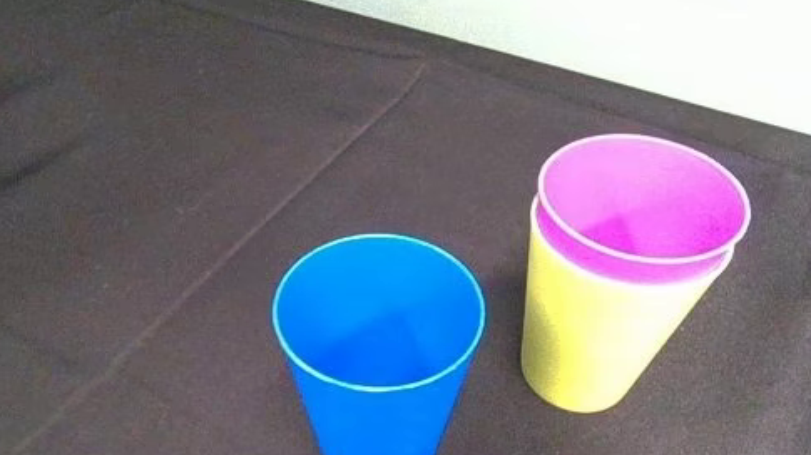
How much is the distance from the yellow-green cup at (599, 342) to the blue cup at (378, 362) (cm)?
~8.2 centimetres

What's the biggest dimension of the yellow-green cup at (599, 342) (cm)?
~9.8 centimetres

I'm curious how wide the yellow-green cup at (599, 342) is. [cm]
~6.3 centimetres

